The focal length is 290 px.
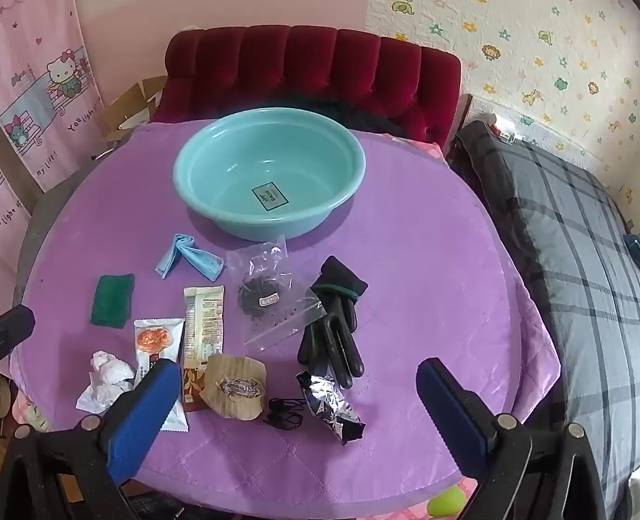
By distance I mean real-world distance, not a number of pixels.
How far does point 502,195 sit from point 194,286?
105.5cm

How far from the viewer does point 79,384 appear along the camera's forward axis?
25.4cm

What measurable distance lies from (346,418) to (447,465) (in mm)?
153

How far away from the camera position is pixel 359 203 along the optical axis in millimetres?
459

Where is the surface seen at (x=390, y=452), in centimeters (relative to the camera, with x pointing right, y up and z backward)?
(8.3, -21.1, -26.1)

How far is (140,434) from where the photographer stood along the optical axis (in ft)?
0.218

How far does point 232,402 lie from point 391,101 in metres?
1.136

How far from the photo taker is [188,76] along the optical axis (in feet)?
3.077

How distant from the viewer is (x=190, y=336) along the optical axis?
308mm

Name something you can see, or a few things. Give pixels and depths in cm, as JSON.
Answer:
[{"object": "brown paper wrapper", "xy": [236, 388], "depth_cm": 25.1}, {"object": "black glove", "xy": [332, 327], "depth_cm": 30.7}, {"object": "teal basin", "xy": [194, 173], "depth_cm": 38.5}, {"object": "purple quilted cover", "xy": [423, 253], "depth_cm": 40.8}, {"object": "foil wrapper", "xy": [332, 409], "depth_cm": 25.4}, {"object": "blue face mask", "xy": [189, 257], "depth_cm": 34.5}]

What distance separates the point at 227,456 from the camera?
0.247 m

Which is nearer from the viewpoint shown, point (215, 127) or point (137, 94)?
point (215, 127)

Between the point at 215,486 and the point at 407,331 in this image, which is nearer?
the point at 215,486

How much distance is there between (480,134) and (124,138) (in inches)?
53.06

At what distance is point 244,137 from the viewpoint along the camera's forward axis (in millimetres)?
453

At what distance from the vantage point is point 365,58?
900 millimetres

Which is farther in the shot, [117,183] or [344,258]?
[117,183]

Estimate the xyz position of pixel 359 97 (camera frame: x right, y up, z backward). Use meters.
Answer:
(0.165, 0.641, -1.000)
